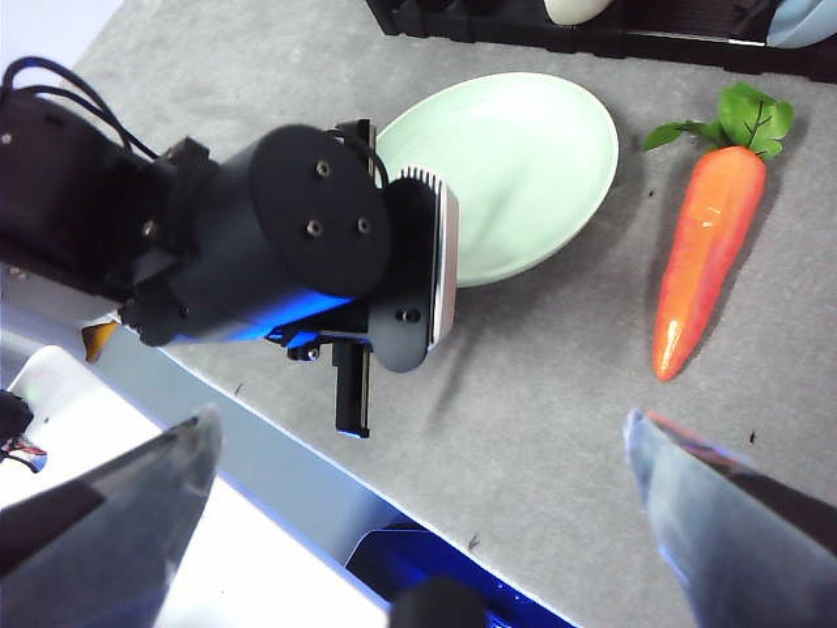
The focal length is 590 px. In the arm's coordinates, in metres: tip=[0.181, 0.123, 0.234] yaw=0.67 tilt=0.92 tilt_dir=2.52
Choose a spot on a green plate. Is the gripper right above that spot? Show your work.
Green plate: pixel (521, 143)
Where the gripper would land: (567, 550)
Gap right in the image ≈ -0.002 m
Gap up in the image ≈ 0.278 m
Image right, in the arm's axes = (cos(yaw), sin(yaw)) = (cos(0.67), sin(0.67)) = (0.784, 0.621)
Image up, in the arm's axes = (-sin(yaw), cos(yaw)) = (-0.621, 0.784)
Move = gap right × image right + gap up × image up = -0.002 × (0.784, 0.621) + 0.278 × (-0.621, 0.784) = (-0.174, 0.217) m
Goal = tip + move = (0.181, 0.123) + (-0.174, 0.217) = (0.007, 0.340) m
Length of the move = √((-0.174)² + 0.217²) = 0.278 m
Lined up (within 0.02 m)? 0.278 ≥ 0.02, so no
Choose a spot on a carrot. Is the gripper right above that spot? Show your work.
Carrot: pixel (725, 190)
Where the gripper would land: (567, 550)
Gap right in the image ≈ 0.112 m
Gap up in the image ≈ 0.179 m
Image right, in the arm's axes = (cos(yaw), sin(yaw)) = (cos(0.67), sin(0.67)) = (0.784, 0.621)
Image up, in the arm's axes = (-sin(yaw), cos(yaw)) = (-0.621, 0.784)
Move = gap right × image right + gap up × image up = 0.112 × (0.784, 0.621) + 0.179 × (-0.621, 0.784) = (-0.023, 0.210) m
Goal = tip + move = (0.181, 0.123) + (-0.023, 0.210) = (0.158, 0.333) m
Length of the move = √((-0.023)² + 0.210²) = 0.211 m
Lined up (within 0.02 m)? 0.211 ≥ 0.02, so no
